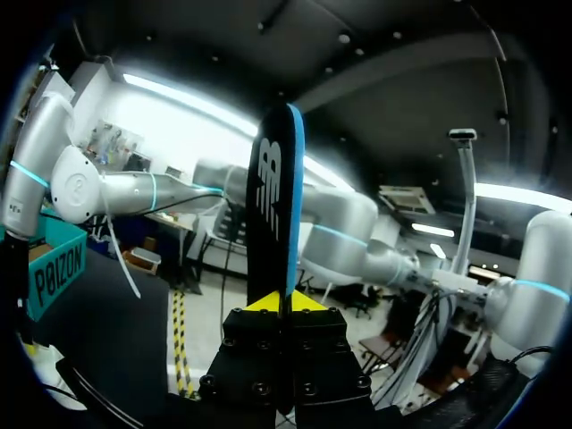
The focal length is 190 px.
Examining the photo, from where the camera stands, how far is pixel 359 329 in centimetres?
276.8

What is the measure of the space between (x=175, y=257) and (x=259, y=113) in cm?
265.8

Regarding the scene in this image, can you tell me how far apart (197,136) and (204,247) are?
6.036 ft

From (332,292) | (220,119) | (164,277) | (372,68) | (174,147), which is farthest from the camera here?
(332,292)

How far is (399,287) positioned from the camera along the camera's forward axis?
48.3 centimetres

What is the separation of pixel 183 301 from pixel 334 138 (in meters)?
3.681

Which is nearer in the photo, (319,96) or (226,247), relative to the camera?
(319,96)

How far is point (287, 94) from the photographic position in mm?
2671

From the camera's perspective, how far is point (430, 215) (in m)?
3.907

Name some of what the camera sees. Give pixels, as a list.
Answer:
- insole [277, 206]

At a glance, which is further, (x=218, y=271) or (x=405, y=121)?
(x=218, y=271)

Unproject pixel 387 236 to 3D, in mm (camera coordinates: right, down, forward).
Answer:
(2769, 479, 4670)

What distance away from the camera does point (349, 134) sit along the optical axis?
318.5 cm

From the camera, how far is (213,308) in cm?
195.3

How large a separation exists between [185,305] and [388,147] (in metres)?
3.987

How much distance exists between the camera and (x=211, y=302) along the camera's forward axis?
2083mm

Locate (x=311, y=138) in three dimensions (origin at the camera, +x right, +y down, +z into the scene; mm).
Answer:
(447, -1472, 3196)

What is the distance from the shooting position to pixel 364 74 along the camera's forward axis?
1.432 m
